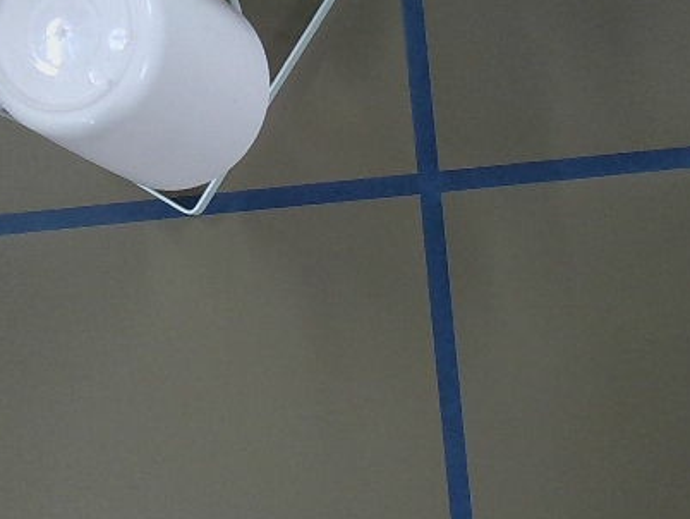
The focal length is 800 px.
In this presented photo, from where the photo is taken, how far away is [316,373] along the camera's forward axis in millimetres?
379

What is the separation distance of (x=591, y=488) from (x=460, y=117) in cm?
18.2

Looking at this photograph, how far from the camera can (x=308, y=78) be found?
380 mm

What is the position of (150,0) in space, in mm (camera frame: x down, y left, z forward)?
(-71, 54, 216)

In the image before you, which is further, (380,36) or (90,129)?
(380,36)

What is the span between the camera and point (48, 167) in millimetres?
382

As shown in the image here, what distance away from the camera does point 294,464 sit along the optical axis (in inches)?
14.91

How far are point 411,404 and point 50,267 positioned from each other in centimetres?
18.6

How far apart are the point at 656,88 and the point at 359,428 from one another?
8.26 inches

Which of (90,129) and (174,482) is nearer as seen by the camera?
(90,129)

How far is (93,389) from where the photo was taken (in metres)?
0.38

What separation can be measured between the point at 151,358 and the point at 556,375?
19.1 cm

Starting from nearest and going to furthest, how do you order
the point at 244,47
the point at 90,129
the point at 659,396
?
the point at 90,129
the point at 244,47
the point at 659,396

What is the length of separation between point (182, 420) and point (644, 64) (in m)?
0.27

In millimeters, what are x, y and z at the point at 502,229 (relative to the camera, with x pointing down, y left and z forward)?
(-14, -73, 378)

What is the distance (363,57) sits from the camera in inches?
14.95

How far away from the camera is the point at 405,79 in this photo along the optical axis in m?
0.38

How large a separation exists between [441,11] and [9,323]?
0.843ft

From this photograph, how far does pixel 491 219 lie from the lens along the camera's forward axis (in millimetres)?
378

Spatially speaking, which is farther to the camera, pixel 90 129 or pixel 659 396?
pixel 659 396

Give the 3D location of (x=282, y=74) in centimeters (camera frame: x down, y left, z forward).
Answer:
(-8.7, 3.0, 37.6)

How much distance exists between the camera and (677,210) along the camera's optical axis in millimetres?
376

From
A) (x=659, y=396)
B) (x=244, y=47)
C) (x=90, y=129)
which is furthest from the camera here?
(x=659, y=396)
